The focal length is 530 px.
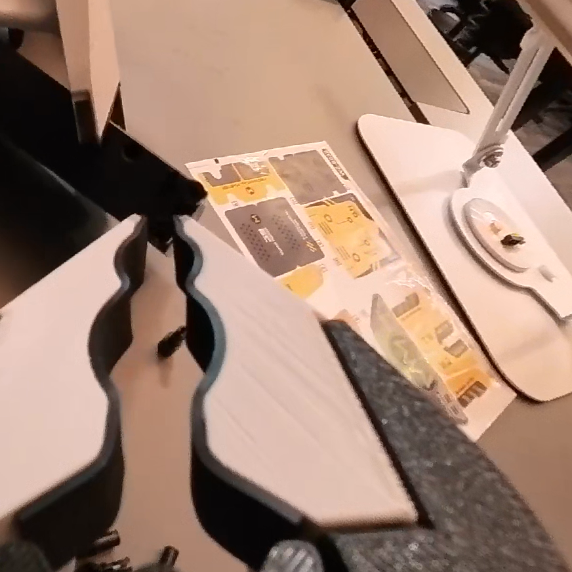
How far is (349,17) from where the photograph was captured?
533 millimetres

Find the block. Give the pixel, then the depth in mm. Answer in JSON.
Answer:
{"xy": [138, 169], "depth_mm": 159}

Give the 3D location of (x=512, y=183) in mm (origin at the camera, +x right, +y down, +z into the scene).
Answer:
(188, -93, 526)

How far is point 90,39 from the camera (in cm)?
14.7

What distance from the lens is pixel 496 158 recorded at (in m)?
0.46

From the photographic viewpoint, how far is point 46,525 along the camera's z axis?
0.200 ft

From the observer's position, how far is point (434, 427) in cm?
8.3

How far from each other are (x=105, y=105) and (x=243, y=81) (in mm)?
211

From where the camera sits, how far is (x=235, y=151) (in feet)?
0.99

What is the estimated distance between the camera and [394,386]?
89mm

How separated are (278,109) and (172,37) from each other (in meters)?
0.08

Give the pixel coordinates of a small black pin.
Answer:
(161, 239)

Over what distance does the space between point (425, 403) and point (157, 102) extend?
0.809ft

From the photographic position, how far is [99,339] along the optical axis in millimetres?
90

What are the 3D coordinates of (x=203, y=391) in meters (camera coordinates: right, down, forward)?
(-0.015, 0.017, 0.085)
